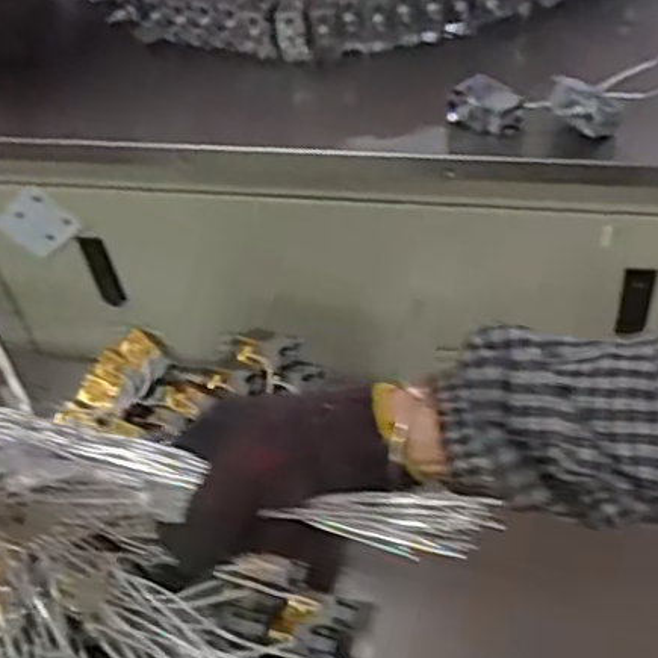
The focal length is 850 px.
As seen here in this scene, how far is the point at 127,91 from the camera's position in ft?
2.45

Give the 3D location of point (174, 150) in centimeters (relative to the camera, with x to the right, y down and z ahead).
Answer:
(-12.5, -14.6, 69.9)

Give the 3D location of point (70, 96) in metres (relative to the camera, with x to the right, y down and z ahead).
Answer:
(-0.221, -0.200, 0.740)

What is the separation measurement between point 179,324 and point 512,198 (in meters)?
0.38

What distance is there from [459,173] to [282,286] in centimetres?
23.4

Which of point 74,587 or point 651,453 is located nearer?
point 651,453

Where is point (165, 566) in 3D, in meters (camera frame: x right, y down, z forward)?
(-0.110, 0.161, 0.584)

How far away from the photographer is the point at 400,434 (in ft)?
1.35

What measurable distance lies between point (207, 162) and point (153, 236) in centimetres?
12.2

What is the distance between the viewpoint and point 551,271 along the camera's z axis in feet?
2.39

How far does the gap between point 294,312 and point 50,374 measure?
0.941 ft

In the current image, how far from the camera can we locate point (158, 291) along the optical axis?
85.6cm

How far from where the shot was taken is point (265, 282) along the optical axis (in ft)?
2.71

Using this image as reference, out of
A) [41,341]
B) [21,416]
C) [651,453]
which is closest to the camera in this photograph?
[651,453]

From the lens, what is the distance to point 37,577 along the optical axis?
55.7cm

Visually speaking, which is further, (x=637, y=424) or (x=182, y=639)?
(x=182, y=639)

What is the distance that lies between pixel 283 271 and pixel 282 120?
16.6 cm

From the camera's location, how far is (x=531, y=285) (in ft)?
2.43

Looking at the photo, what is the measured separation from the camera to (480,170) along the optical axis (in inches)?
25.82

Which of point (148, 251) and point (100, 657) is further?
point (148, 251)

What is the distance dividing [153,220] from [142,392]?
0.573 ft

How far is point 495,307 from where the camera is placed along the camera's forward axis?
29.88 inches

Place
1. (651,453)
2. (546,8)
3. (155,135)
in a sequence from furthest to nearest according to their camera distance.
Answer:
(546,8), (155,135), (651,453)
